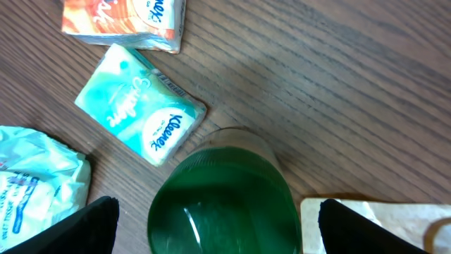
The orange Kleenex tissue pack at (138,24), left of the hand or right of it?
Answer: left
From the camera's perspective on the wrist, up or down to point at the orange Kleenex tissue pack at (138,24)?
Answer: up
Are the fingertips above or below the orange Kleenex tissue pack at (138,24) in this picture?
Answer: below
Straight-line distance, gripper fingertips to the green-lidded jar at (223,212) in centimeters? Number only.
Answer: 1.4
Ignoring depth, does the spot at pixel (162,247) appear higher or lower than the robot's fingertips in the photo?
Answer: lower
